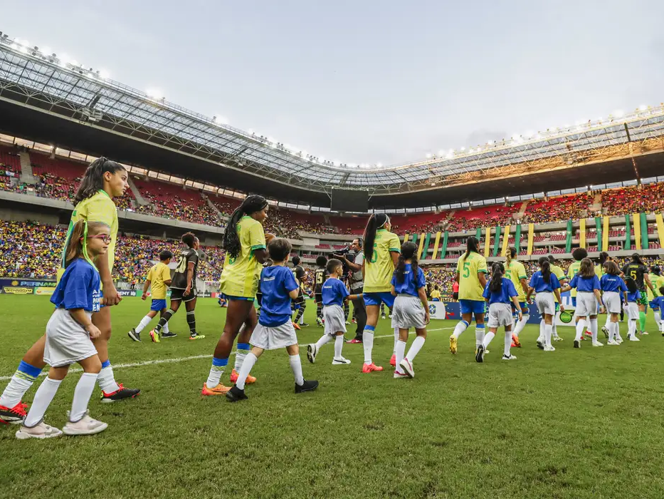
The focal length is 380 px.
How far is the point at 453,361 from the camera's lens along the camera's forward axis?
5.47 m

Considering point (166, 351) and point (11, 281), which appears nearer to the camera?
point (166, 351)

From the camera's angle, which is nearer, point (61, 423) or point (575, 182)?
point (61, 423)

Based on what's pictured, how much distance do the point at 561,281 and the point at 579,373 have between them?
2.97 metres

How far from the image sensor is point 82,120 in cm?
2998

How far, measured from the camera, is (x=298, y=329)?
31.7 ft

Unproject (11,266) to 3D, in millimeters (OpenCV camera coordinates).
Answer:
(-19820, 1080, 25710)

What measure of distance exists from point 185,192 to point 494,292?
4184 centimetres

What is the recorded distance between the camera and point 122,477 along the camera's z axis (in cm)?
208

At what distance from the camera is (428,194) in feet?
150

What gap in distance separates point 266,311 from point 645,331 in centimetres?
1109

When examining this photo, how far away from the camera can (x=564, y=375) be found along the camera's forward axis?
14.3 feet

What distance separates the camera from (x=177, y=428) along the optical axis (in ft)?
9.13

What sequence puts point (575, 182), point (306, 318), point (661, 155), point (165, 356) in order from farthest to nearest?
point (575, 182) → point (661, 155) → point (306, 318) → point (165, 356)

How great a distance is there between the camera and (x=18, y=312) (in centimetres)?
1108

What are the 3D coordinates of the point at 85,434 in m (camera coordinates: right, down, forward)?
(-1.63, 1.23, 2.70)

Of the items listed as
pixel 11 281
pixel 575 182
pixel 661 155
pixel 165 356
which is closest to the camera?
pixel 165 356

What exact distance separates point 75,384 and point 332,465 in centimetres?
314

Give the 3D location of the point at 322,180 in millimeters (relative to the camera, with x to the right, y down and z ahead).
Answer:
(-954, -7541, 42297)

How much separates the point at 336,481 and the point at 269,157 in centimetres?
3551

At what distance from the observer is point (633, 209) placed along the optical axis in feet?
115

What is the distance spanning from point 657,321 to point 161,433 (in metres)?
11.7

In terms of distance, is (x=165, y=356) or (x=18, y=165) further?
(x=18, y=165)
